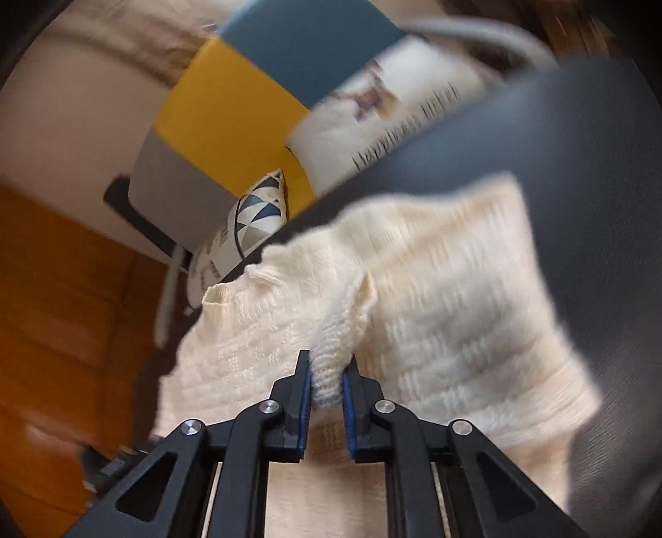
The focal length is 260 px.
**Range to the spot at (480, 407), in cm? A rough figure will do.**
Roughly 9cm from the viewpoint.

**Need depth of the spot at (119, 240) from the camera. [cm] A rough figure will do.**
I'd estimate 112cm.

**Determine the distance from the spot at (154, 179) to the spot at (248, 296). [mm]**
About 795mm apart.

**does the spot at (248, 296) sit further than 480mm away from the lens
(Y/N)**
N

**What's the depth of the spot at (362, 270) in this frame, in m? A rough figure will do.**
About 0.17m.

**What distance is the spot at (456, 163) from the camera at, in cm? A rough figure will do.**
16cm from the camera.

